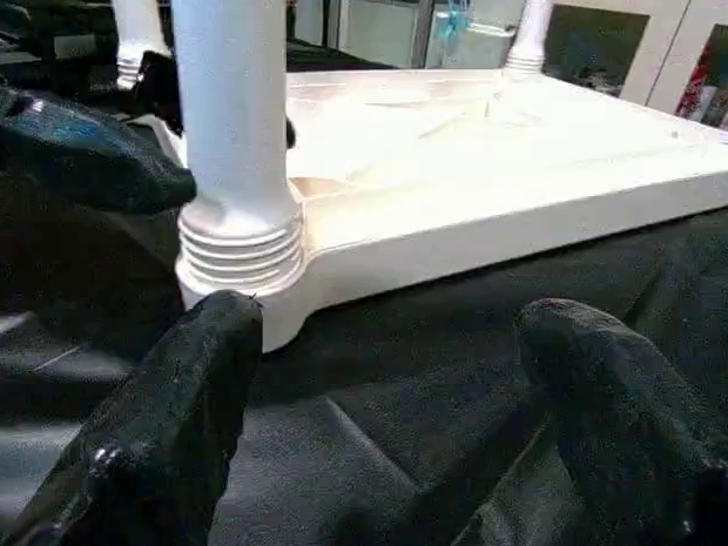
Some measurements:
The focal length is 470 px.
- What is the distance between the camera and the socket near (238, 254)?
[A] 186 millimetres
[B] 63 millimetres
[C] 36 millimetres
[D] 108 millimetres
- [A]
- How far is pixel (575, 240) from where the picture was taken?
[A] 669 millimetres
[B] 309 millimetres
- [B]
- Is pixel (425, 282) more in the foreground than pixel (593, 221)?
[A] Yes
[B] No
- [A]
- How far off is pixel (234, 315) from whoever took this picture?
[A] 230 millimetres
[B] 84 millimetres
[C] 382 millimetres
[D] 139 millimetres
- [B]
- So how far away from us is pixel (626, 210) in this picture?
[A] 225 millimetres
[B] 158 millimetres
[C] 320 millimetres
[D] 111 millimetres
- [C]
